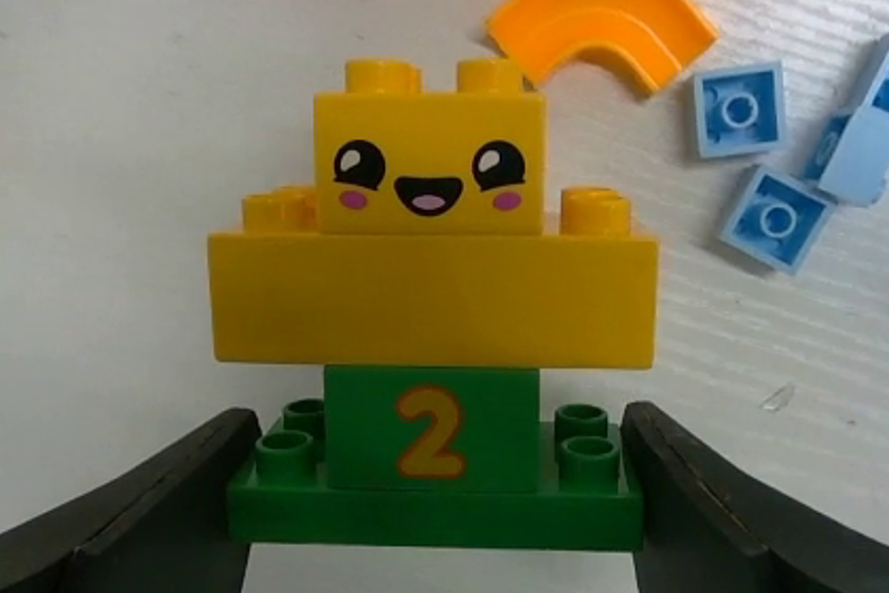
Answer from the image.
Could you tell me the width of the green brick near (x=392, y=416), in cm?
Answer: 1.8 centimetres
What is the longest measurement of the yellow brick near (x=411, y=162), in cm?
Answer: 3.1 centimetres
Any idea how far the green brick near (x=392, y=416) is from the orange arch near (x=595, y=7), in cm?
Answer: 8.7 centimetres
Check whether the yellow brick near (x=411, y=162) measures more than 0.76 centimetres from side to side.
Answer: yes
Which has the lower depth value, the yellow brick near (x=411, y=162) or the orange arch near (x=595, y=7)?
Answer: the yellow brick
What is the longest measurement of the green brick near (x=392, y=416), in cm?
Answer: 3.0 centimetres
